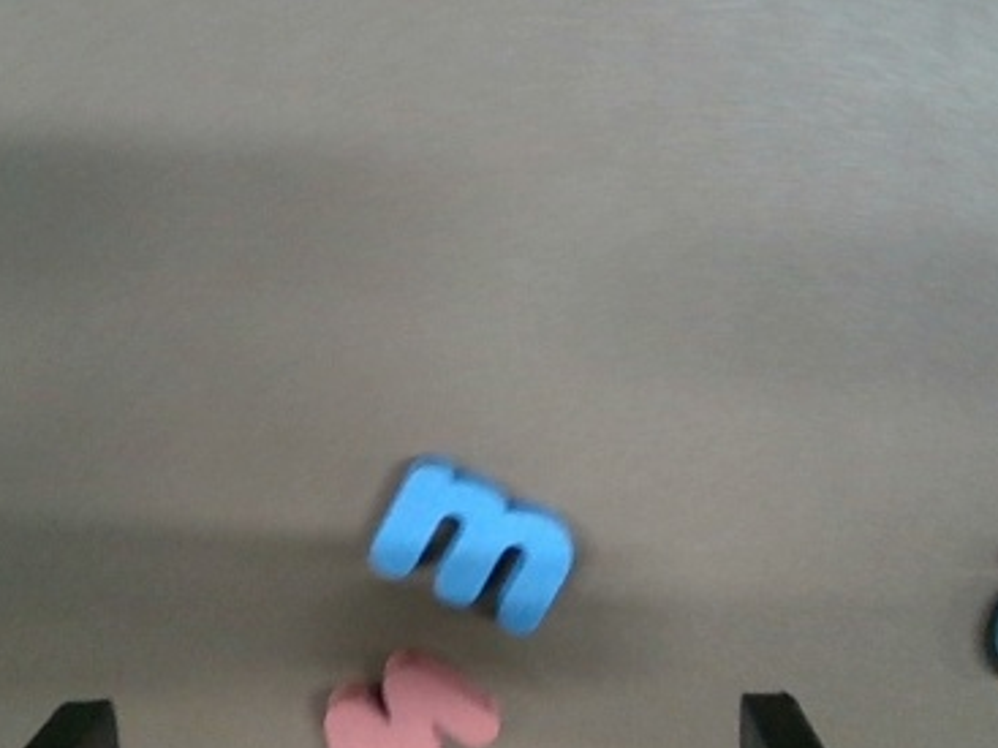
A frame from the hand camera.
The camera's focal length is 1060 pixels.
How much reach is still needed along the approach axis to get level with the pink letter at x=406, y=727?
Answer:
1.8 inches
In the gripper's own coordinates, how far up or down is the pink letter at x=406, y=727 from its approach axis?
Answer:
down by 1.0 inches
